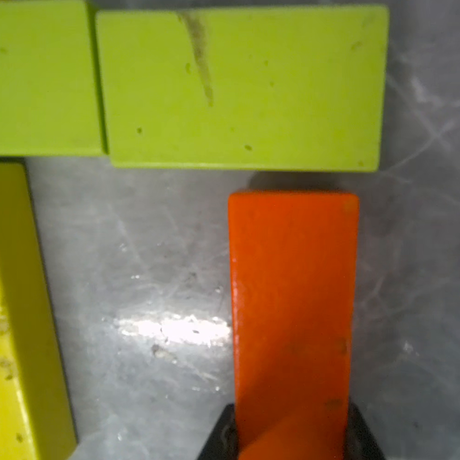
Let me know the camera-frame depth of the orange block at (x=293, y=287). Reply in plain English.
It's 2.7 inches away.
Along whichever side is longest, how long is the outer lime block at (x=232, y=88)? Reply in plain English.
2.3 inches end to end.
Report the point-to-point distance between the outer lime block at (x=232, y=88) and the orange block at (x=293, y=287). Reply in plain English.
About 1.6 inches apart.
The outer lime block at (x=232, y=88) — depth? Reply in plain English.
The depth is 2.6 inches.
